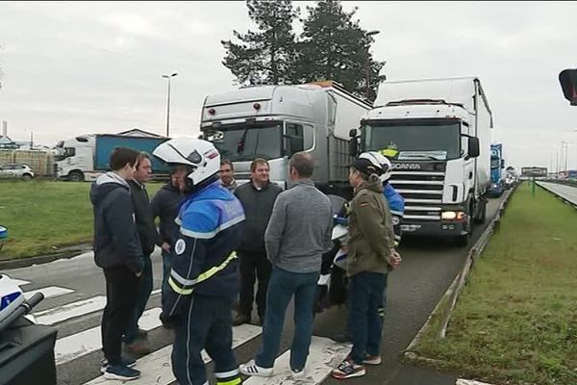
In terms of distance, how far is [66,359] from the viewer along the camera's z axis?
17.4 ft

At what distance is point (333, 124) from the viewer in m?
14.9

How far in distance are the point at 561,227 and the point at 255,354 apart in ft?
47.9

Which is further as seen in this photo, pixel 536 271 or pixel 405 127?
pixel 405 127

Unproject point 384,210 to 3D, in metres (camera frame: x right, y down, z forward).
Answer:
(0.83, 0.15, 4.91)

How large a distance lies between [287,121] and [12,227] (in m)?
7.62

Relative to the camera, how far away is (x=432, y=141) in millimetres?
12133

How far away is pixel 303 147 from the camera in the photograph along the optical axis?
13.2 metres

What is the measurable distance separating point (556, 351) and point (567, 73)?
100.0 inches

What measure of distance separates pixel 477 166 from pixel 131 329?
39.1 ft

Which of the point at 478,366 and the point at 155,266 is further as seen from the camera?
the point at 155,266

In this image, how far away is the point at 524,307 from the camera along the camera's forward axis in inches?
265

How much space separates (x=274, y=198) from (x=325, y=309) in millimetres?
1441

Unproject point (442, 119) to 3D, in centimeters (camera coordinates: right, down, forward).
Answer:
(330, -155, 1209)

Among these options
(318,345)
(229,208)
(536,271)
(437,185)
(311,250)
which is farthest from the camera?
(437,185)

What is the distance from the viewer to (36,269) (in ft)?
33.3

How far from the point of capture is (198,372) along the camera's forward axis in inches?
141

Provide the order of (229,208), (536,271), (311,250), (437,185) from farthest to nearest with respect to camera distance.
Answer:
(437,185) > (536,271) > (311,250) > (229,208)

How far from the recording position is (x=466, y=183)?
12492mm

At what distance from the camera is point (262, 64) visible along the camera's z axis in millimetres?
46906

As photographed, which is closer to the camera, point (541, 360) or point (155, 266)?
point (541, 360)

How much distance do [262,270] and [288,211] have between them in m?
1.99

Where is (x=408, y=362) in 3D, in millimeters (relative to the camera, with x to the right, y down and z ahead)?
(1093, 1550, 5168)
